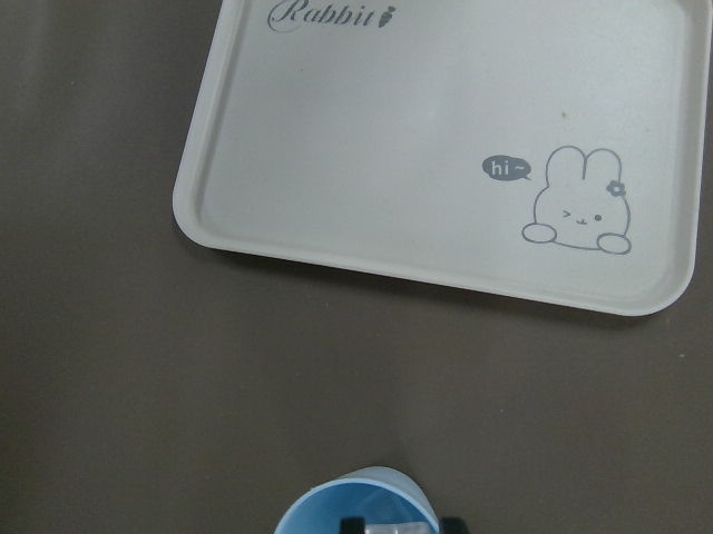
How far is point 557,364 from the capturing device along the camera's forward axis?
0.941ft

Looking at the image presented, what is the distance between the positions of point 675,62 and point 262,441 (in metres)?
0.335

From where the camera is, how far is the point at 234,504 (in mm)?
297

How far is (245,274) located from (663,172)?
0.839 feet

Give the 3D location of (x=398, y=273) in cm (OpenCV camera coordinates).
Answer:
(2.4, 0.5, 30.2)

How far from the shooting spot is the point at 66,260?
343 millimetres

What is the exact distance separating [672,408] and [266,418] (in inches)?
8.82

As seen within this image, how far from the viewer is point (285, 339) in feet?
1.023

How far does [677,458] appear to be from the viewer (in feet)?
0.883

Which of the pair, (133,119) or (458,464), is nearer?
(458,464)

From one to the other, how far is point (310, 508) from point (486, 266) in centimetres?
16.2

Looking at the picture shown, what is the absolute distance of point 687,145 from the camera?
0.978ft

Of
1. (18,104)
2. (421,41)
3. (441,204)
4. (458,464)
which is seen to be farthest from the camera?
(18,104)

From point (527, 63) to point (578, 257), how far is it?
0.127 m

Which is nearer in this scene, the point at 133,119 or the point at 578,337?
the point at 578,337

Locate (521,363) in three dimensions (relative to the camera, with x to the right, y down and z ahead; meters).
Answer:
(0.092, 0.055, 0.290)

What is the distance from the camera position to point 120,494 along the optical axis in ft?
1.008

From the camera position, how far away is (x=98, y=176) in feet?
1.155

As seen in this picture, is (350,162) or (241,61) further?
(241,61)

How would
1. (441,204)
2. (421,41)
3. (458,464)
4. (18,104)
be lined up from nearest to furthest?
(458,464) < (441,204) < (421,41) < (18,104)

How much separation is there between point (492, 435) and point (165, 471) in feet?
0.632

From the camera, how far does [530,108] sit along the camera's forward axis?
1.041ft

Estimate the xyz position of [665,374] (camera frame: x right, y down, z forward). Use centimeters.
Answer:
(16.6, 5.9, 27.8)
